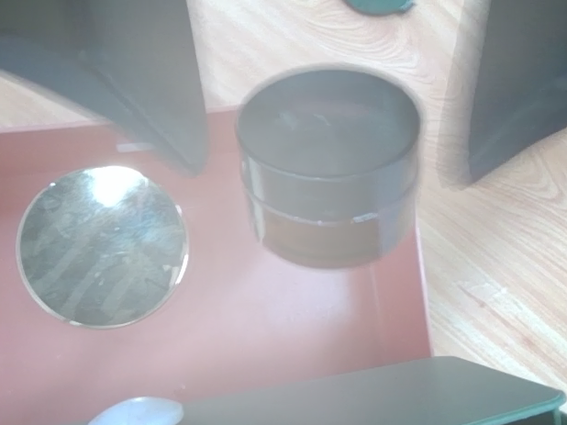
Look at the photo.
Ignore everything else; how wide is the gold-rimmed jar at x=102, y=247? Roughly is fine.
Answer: 0.06 m
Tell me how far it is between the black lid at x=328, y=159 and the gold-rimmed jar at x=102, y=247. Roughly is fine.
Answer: 0.11 m
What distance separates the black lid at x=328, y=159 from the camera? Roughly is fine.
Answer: 0.12 m
